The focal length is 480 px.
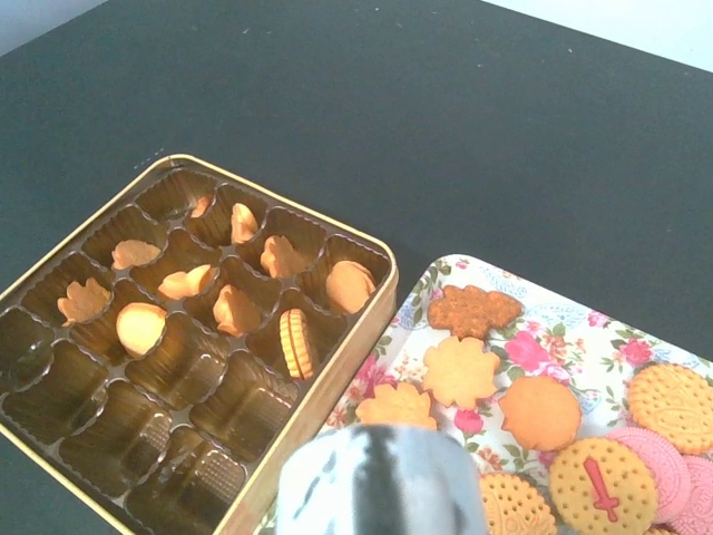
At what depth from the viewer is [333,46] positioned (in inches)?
19.16

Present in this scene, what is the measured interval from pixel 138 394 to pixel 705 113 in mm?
481

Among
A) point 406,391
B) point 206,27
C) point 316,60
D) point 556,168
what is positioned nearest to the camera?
point 406,391

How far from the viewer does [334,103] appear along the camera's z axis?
17.11 inches

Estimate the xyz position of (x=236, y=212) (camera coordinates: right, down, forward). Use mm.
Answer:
(-74, -34, 304)

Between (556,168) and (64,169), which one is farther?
(64,169)

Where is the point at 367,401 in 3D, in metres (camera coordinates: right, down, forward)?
(0.006, 0.073, 0.261)

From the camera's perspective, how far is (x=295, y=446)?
234 mm

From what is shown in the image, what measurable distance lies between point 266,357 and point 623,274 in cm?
23.6

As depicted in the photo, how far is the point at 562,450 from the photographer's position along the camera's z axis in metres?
0.241

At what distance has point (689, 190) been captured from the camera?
0.352m

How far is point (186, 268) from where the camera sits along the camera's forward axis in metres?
0.296

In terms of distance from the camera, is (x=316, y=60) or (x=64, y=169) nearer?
(x=64, y=169)

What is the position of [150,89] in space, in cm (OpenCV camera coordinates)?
(-19.4, -16.8, 46.3)

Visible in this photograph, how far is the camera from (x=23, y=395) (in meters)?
0.245

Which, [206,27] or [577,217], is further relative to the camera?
[206,27]

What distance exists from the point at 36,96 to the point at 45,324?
31.0cm

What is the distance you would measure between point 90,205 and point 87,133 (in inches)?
3.64

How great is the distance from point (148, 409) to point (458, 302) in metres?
0.186

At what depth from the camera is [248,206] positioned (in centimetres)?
30.8

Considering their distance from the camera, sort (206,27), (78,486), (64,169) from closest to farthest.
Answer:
(78,486), (64,169), (206,27)

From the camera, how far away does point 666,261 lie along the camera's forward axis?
31.7cm

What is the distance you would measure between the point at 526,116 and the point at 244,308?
0.292m
